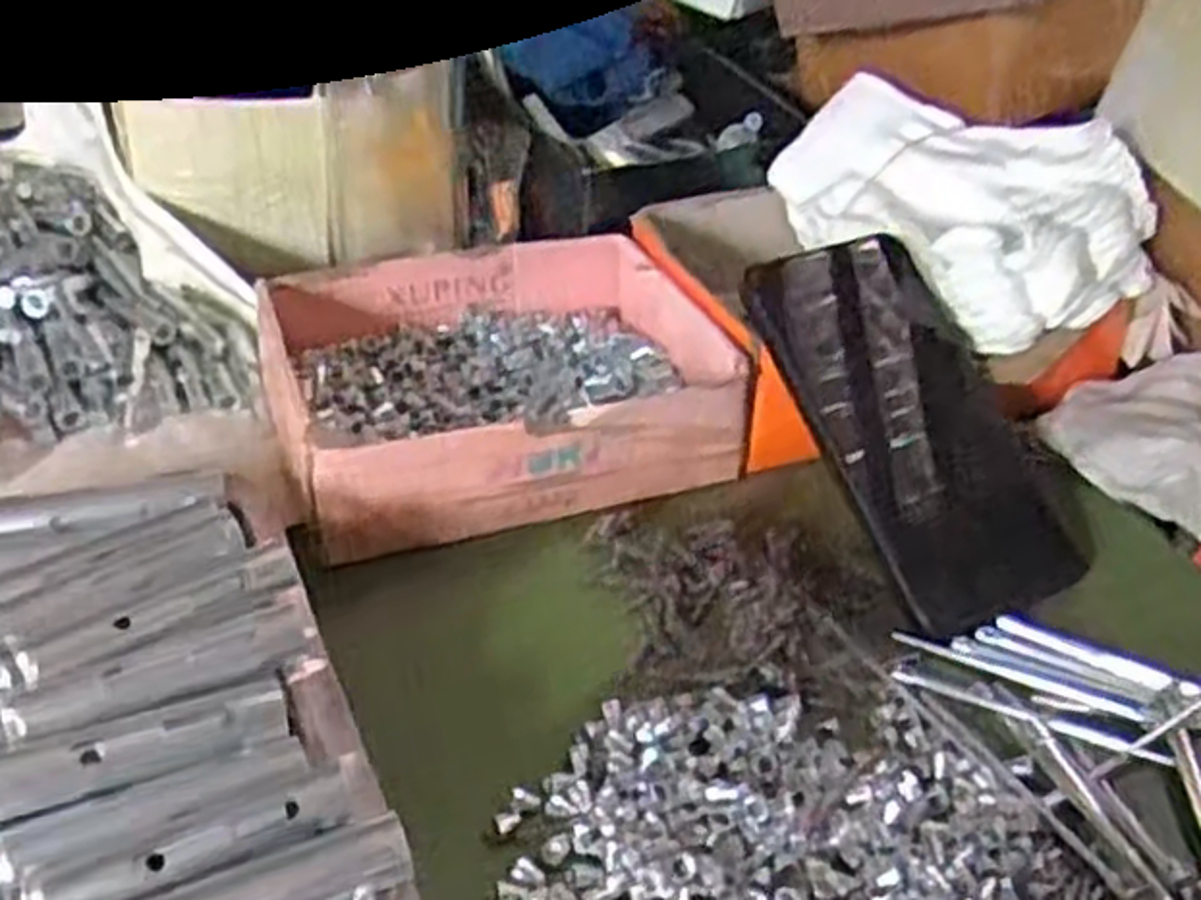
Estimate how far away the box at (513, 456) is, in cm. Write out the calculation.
Endpoints: (282, 450), (745, 355)
Actual span ≈ 19.7 cm
Apparent span = √((745 − 282)² + (450 − 355)²) = 473 px
Focal length ≈ 1250 px
Depth = focal length × actual span / apparent span = 1250 × 19.7 / 473 = 52.1 cm
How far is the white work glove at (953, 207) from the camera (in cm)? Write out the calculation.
Endpoints: (768, 182), (1148, 259)
Actual span ≈ 16.8 cm
Apparent span = √((1148 − 768)² + (259 − 182)²) = 388 px
Depth = focal length × actual span / apparent span = 1250 × 16.8 / 388 = 54.1 cm
